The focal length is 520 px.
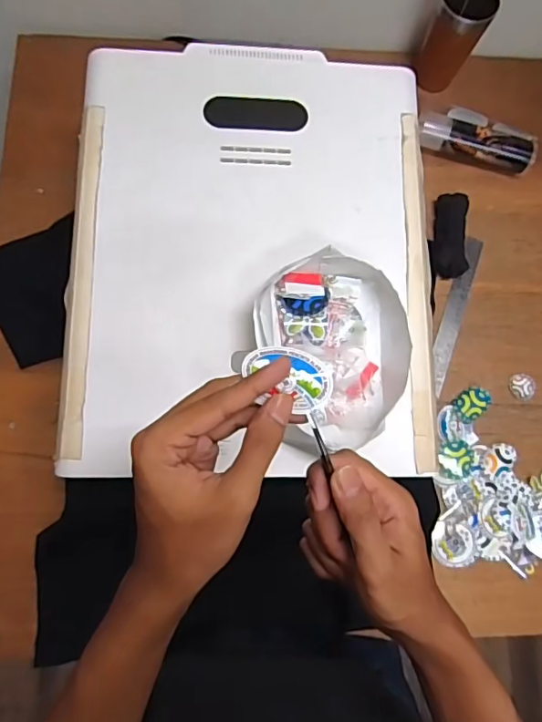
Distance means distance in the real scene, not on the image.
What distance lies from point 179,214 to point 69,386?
0.228 m

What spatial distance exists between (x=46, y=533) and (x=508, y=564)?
60.0 cm

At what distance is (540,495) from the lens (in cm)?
72.4

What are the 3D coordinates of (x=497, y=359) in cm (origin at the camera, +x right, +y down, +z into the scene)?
(33.2, -0.2, 76.6)

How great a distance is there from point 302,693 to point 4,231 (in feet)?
2.253

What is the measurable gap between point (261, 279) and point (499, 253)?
0.427 m

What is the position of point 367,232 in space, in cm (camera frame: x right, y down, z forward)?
(11.0, -14.8, 60.1)

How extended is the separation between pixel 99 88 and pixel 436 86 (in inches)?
20.80

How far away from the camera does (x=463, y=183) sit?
0.828m

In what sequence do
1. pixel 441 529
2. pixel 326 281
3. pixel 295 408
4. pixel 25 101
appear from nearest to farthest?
pixel 295 408 → pixel 326 281 → pixel 441 529 → pixel 25 101

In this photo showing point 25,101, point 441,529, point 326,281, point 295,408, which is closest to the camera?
point 295,408

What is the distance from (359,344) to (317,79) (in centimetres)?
33.4

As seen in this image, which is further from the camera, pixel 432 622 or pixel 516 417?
pixel 516 417

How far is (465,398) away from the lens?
738mm

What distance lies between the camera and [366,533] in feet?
1.027

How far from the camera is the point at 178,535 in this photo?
28.8 centimetres

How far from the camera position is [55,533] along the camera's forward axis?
637mm

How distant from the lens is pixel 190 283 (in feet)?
1.925

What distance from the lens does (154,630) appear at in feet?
0.976

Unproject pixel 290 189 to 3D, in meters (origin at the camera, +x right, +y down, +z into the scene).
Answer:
(0.023, -0.200, 0.610)

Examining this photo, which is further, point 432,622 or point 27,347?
point 27,347

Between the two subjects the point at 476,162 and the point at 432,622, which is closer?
the point at 432,622

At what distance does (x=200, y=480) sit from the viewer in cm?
29.7
